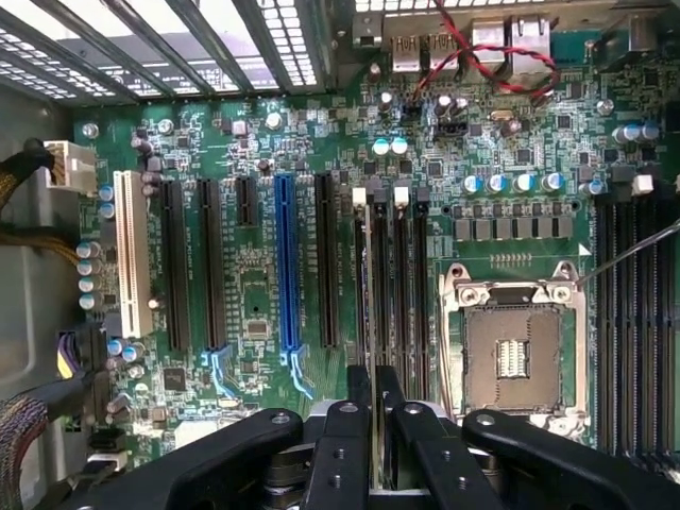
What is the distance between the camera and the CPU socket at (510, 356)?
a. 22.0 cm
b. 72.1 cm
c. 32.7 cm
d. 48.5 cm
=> a.
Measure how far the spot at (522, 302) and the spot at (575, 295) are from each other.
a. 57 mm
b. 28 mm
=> b.
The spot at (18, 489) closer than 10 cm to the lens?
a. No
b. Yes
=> a.
